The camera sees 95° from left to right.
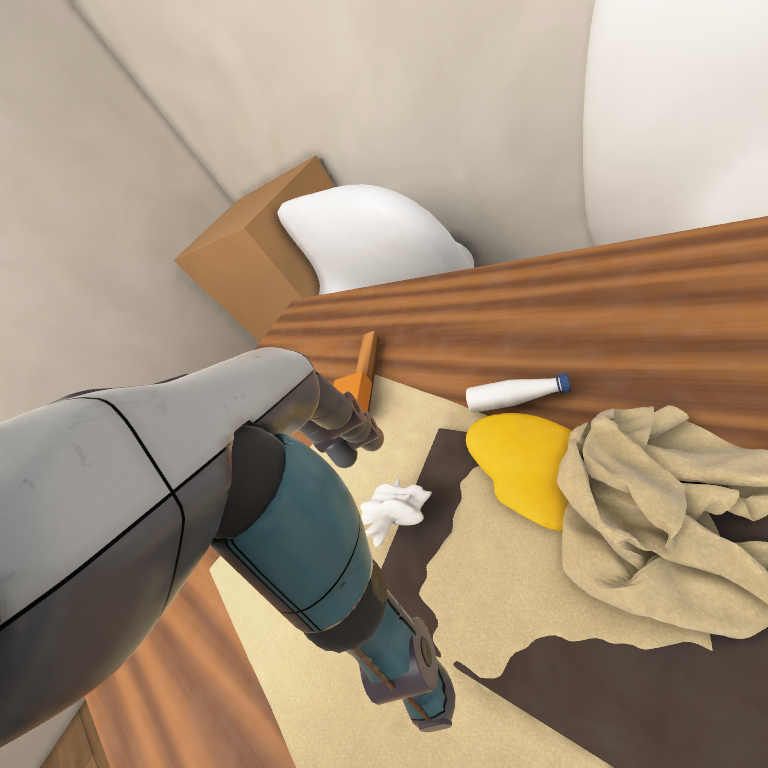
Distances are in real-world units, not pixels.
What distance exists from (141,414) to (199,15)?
1816 millimetres

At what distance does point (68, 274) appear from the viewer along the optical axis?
4.610 feet

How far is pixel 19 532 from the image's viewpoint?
0.05 meters

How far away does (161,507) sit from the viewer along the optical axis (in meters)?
0.07

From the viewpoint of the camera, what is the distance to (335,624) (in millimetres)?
104

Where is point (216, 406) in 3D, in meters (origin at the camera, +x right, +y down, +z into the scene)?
(-0.043, 0.006, 0.090)

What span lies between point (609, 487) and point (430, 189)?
134.9cm

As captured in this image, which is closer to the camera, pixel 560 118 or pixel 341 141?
pixel 560 118

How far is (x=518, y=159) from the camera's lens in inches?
45.58

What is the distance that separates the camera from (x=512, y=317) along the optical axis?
0.59m

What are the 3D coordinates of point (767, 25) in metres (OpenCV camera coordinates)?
(0.681, -0.636, 0.624)

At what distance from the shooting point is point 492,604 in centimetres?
33.4

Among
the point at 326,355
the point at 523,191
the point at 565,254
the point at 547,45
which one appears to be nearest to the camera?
the point at 565,254

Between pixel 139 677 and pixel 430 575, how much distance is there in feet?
1.59

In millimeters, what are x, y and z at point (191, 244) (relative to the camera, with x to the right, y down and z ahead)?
(-901, -653, 1646)

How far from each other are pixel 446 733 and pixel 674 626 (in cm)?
21.1

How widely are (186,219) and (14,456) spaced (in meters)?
2.07

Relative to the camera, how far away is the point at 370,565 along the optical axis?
114mm

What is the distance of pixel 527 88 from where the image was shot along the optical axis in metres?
1.00

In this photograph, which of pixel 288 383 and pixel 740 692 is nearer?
pixel 288 383

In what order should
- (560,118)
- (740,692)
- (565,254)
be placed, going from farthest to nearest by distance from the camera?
(560,118) → (565,254) → (740,692)

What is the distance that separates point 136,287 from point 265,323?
0.57m

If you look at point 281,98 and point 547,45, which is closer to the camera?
point 547,45
